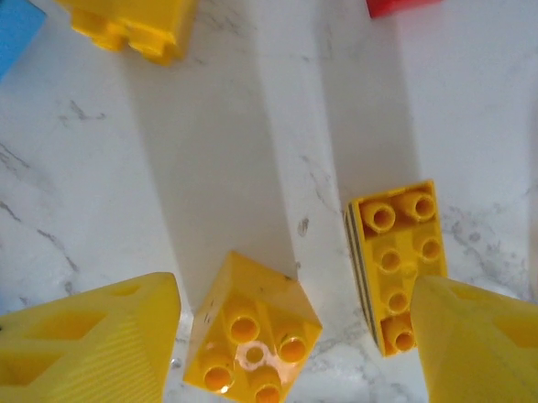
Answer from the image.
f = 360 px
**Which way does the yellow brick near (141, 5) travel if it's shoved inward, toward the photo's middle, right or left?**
right

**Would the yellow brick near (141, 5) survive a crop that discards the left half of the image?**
no

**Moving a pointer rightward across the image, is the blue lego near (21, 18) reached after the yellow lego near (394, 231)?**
no

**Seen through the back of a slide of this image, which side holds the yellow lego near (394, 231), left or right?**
left

